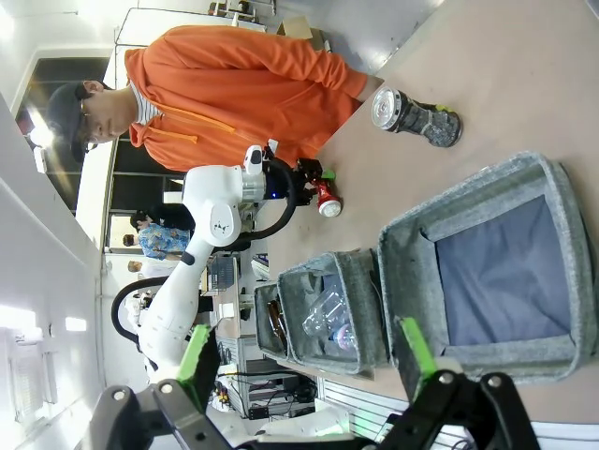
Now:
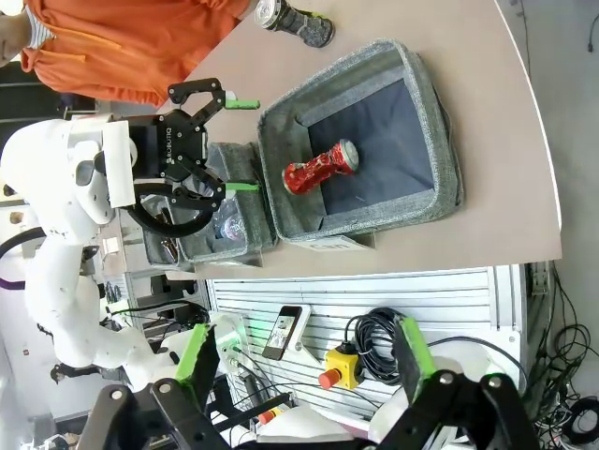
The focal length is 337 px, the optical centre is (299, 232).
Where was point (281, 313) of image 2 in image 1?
[388, 420]
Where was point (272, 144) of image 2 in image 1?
[394, 261]
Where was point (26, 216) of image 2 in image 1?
[144, 266]
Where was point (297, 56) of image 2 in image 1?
[421, 155]
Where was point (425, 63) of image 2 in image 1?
[570, 176]
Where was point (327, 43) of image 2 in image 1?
[454, 142]
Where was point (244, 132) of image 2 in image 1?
[365, 237]
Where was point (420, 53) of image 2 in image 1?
[563, 163]
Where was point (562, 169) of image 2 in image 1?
out of view
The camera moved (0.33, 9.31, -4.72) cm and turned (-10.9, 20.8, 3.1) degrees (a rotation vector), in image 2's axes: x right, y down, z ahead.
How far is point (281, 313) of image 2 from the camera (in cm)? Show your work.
Match in image 1: (388, 420)
Lens distortion: too large to triangulate
Estimated depth: about 87.0 cm
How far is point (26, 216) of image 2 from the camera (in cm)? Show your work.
Match in image 1: (144, 266)
Lens distortion: too large to triangulate
Estimated depth: about 365.4 cm
